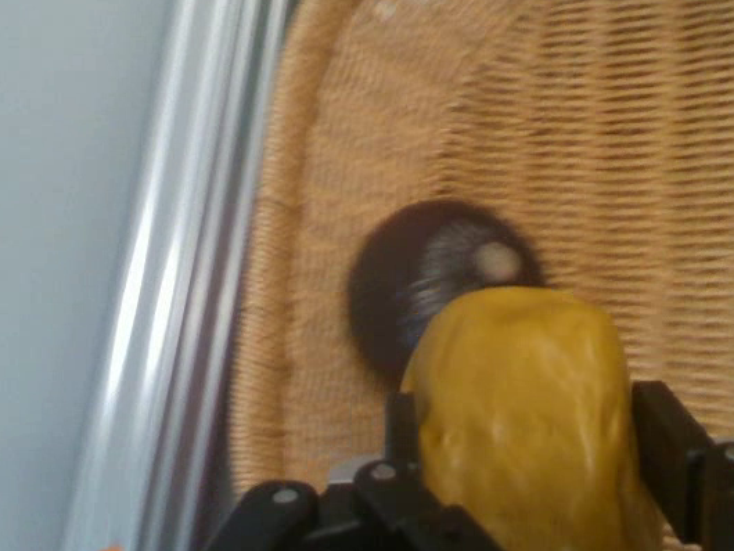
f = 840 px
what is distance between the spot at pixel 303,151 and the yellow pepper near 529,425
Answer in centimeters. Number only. 22.3
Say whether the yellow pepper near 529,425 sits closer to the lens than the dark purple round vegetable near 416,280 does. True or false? true
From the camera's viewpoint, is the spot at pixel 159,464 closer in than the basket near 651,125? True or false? false
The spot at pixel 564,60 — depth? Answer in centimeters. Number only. 35.3
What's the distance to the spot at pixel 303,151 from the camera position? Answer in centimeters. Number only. 36.3
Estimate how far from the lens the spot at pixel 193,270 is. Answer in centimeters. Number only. 45.4
